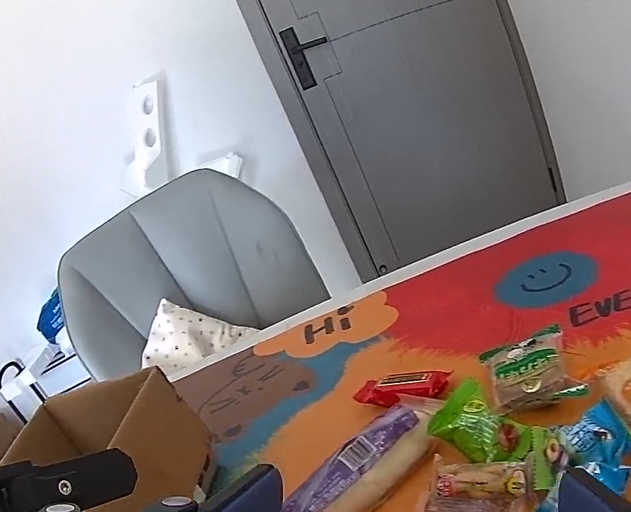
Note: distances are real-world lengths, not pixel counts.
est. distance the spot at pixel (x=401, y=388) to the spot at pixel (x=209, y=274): 690 mm
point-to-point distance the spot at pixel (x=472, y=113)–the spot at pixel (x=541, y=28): 424 mm
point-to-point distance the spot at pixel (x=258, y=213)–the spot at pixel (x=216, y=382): 489 mm
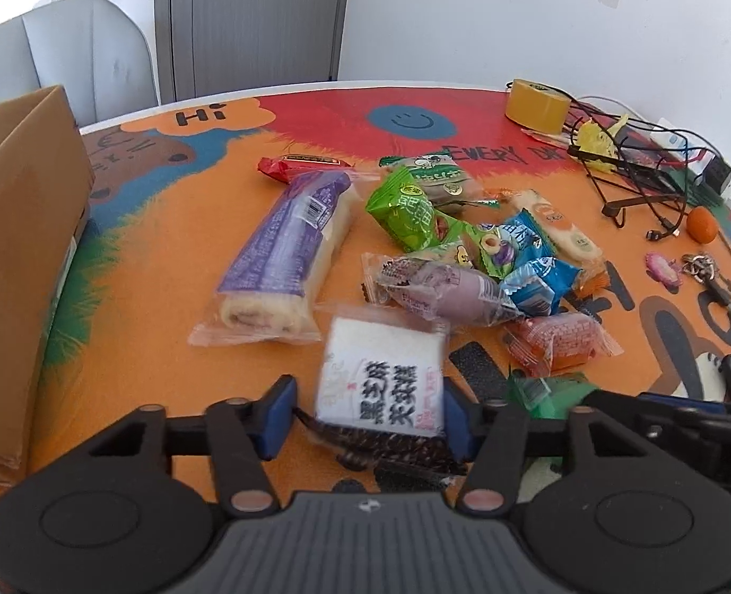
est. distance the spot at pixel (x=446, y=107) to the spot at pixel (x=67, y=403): 449 mm
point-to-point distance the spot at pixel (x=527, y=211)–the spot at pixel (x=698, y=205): 400 mm
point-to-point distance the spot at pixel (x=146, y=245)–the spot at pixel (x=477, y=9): 1087 mm
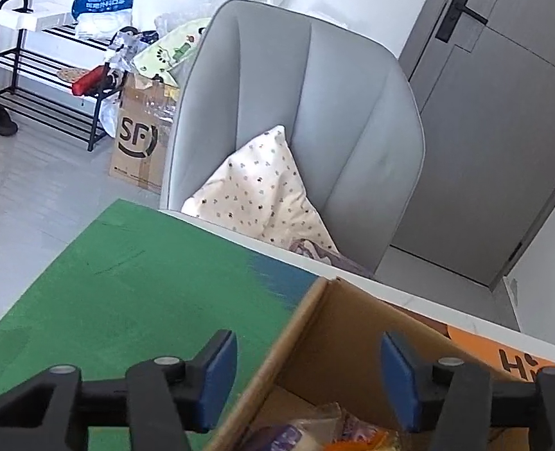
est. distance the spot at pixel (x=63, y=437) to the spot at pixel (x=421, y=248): 1992 mm
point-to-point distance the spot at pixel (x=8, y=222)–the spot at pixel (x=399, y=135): 1185 mm
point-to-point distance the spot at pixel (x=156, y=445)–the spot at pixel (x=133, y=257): 311 mm
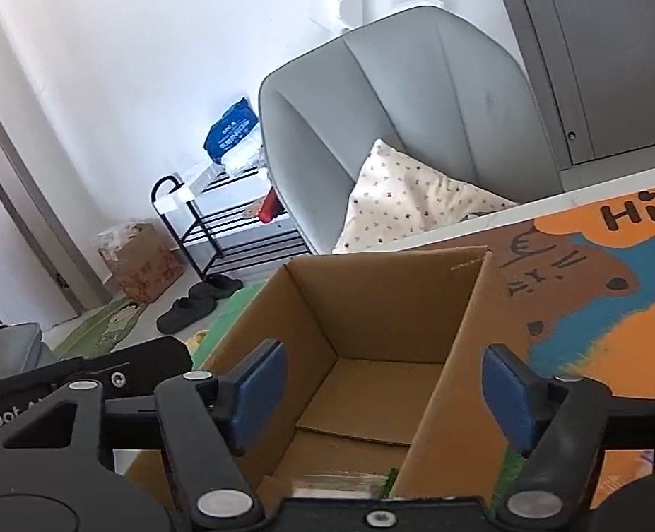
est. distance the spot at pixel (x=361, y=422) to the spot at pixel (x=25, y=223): 2685 mm
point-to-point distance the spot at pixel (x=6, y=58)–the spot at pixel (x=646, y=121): 2862 mm
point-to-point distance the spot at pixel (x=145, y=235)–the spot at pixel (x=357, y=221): 1897 mm
